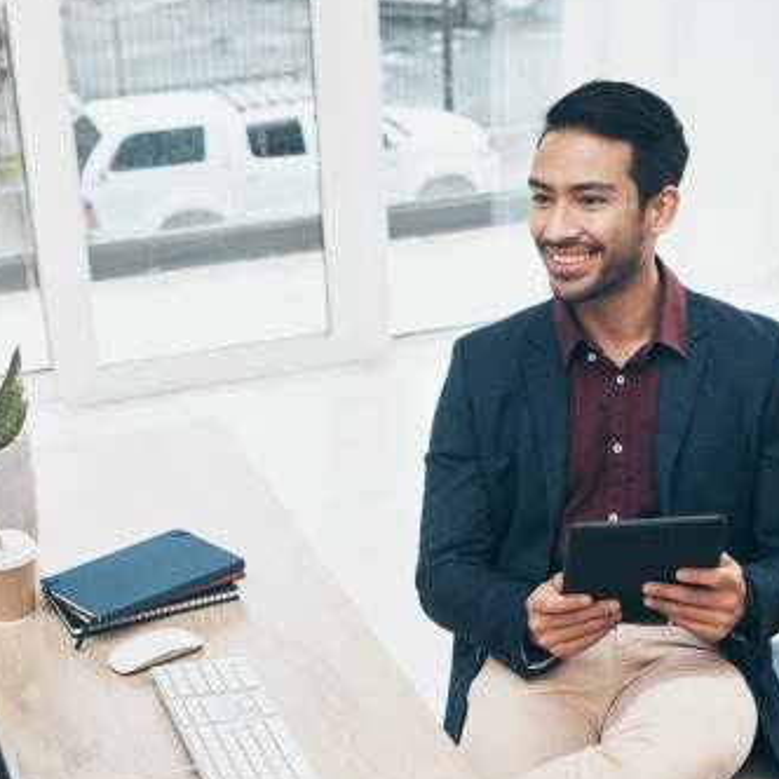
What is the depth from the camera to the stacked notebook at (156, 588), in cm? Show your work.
Edges: (53, 610), (237, 554)
Actual size parallel to the image plane ≈ 22.7 cm
Size in pixels = √((237 − 53)² + (610 − 554)²) = 192 px
Focal length ≈ 1420 px
Depth = focal length × actual size ÷ size in pixels = 1420 × 22.7 ÷ 192 = 167.9 cm
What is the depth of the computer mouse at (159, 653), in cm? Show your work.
Edges: (106, 666), (195, 634)
Actual size parallel to the image plane ≈ 10.5 cm
Size in pixels = √((195 − 106)² + (666 − 634)²) = 95 px
Depth = focal length × actual size ÷ size in pixels = 1420 × 10.5 ÷ 95 = 156.9 cm
